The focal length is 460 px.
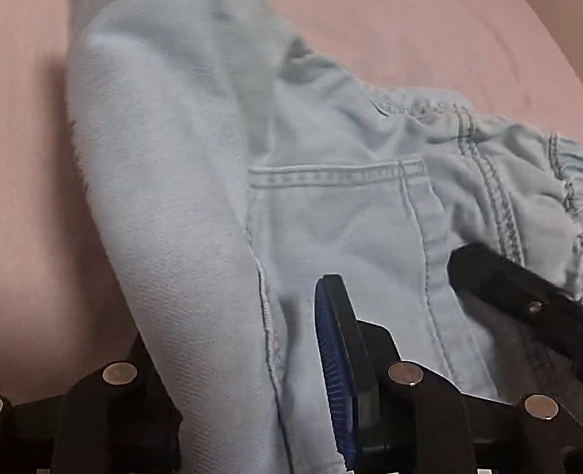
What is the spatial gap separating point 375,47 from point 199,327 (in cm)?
27.9

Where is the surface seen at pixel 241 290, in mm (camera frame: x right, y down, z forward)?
(-11, 12, 101)

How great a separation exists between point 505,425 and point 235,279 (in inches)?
2.52

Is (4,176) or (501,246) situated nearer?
(4,176)

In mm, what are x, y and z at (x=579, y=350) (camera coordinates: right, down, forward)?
(101, 43, 135)

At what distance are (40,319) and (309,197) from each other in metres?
0.10

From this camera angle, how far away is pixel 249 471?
0.300 ft

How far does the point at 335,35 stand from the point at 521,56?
1.134 ft

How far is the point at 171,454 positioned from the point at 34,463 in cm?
2.5

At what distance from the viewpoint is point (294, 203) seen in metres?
0.16

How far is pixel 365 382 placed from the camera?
8.1cm

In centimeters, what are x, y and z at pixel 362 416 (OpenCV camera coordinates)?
(1.3, 3.2, 7.6)

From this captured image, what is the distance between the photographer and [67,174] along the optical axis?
6.25 inches

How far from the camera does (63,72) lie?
0.17 metres

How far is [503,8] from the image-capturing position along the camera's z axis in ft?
1.86

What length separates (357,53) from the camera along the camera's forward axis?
0.29m

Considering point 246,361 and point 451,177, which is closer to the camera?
point 246,361

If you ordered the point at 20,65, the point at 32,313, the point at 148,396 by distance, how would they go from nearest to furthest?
the point at 148,396 → the point at 32,313 → the point at 20,65

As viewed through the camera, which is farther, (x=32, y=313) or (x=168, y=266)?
(x=32, y=313)

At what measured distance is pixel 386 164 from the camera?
0.612 feet

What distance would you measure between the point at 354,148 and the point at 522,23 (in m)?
0.59

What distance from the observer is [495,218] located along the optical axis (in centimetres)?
17.7

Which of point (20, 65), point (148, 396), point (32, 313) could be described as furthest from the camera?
point (20, 65)
